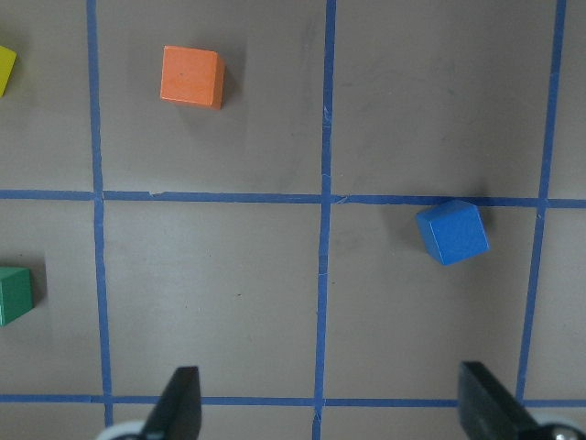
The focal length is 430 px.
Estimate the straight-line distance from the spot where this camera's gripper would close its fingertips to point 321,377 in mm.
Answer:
352

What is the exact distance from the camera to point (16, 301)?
0.443 metres

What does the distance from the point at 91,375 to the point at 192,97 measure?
335 millimetres

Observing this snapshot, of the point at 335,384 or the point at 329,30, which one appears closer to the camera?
the point at 329,30

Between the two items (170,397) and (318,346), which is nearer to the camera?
(170,397)

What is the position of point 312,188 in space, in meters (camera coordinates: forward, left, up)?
(0.456, -0.019, 0.034)

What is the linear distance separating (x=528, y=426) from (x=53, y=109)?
0.485 metres

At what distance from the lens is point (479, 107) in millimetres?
445

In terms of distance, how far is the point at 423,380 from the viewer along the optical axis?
491 mm

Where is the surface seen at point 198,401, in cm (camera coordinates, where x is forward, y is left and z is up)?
(14.4, 3.3, -6.1)

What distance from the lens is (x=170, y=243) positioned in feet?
1.522

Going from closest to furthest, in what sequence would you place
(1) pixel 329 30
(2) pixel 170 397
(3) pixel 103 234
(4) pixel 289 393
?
(2) pixel 170 397 → (1) pixel 329 30 → (3) pixel 103 234 → (4) pixel 289 393

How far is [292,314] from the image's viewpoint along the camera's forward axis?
1.566 ft

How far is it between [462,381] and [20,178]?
1.564ft

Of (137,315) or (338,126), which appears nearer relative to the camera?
(338,126)

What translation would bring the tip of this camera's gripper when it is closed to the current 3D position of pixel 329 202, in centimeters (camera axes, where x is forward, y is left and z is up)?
(29.8, -2.5, 7.7)

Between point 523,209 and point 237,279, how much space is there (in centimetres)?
32.0

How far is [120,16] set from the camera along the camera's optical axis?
0.428 m

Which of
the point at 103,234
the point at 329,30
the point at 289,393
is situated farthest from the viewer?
the point at 289,393

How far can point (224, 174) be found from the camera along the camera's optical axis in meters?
0.453

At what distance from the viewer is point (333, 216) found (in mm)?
461

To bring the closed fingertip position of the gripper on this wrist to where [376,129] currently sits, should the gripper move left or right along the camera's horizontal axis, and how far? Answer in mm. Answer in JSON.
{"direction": "right", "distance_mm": 74}

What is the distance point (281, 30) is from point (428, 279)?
307 millimetres

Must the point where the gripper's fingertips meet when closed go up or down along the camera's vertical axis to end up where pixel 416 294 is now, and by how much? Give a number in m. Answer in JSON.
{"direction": "down", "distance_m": 0.026}

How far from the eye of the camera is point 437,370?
48.9cm

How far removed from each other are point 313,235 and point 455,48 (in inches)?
9.53

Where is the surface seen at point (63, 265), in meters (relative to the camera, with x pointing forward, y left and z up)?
(0.466, 0.254, -0.050)
